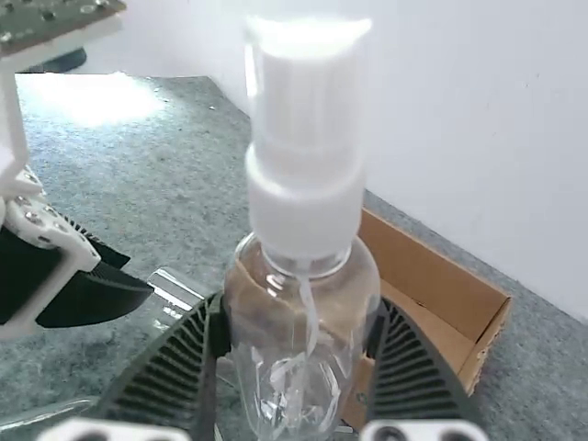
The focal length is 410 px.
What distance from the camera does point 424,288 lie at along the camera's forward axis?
359mm

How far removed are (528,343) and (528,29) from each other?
0.925 feet

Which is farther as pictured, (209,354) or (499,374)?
(499,374)

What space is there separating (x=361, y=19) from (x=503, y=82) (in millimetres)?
173

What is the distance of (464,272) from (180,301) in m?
0.22

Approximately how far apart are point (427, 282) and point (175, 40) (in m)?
0.63

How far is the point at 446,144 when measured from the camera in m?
0.46

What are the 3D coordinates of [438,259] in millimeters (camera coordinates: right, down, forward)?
(113, 32, 345)

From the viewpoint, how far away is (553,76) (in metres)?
0.38

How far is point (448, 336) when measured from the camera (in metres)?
0.34

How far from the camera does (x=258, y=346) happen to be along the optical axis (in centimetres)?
11.4

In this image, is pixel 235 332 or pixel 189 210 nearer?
pixel 235 332

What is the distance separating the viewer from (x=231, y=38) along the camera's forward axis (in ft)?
2.12

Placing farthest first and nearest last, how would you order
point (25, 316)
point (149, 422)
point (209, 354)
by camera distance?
point (25, 316) > point (209, 354) > point (149, 422)

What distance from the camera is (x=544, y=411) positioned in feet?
0.97

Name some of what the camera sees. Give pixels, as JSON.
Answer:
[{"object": "capped bottle", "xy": [303, 240]}]

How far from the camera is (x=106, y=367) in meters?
0.23

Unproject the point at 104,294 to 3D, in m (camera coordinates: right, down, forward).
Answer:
(-0.081, 0.030, 0.171)
